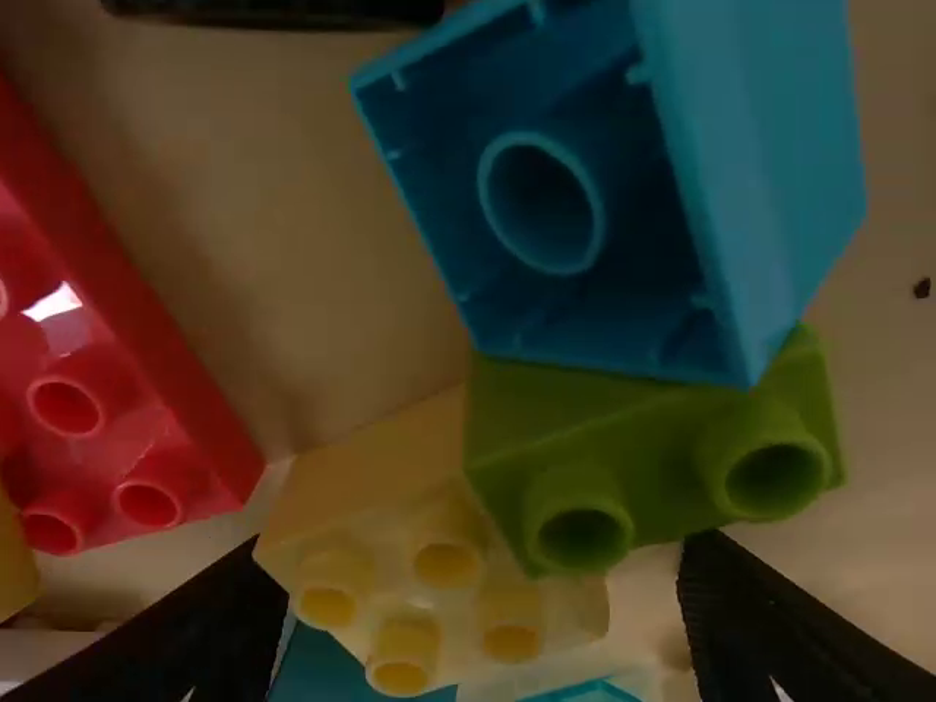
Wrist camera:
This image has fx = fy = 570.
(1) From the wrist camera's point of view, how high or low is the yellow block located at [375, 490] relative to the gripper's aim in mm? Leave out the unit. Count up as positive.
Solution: 30
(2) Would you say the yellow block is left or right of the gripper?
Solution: left
